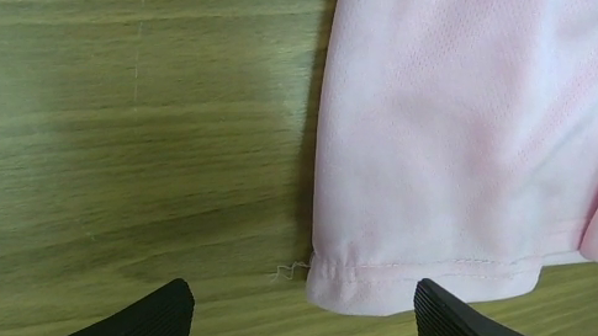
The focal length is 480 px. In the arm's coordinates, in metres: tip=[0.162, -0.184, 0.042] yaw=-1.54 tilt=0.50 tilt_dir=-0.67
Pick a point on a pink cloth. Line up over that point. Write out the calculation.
Pink cloth: pixel (516, 113)
Spot straight below the gripper: (272, 229)
Offset right in the image ≈ 0.095 m
Offset up in the image ≈ 0.036 m
Image right, in the arm's axes = (cos(yaw), sin(yaw)) = (cos(-1.54), sin(-1.54)) = (0.031, -1.000)
Image up, in the arm's axes = (-sin(yaw), cos(yaw)) = (1.000, 0.031)
Move = offset right × image right + offset up × image up = 0.095 × (0.031, -1.000) + 0.036 × (1.000, 0.031) = (0.039, -0.094) m
Target = tip + move = (0.162, -0.184) + (0.039, -0.094) = (0.201, -0.278) m
Length of the move = √(0.039² + (-0.094)²) = 0.102 m
Lined up to begin with (within 0.02 m)? 0.102 ≥ 0.02, so no
